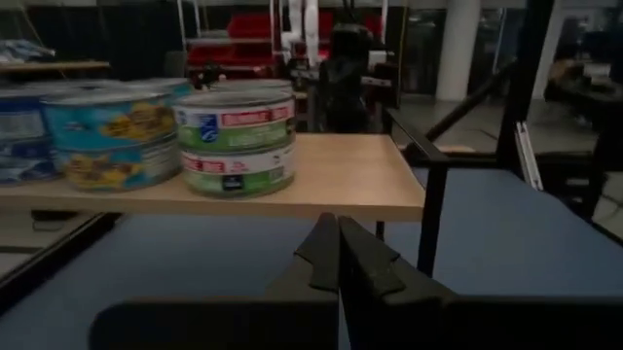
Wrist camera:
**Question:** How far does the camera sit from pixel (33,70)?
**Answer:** 120.0 inches.

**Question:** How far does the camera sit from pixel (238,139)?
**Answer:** 7.9 inches.

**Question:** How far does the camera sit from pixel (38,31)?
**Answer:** 158.4 inches.

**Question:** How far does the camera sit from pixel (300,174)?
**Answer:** 10.3 inches.

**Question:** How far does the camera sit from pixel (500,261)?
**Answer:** 15.4 inches.

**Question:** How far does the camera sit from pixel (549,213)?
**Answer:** 20.1 inches.

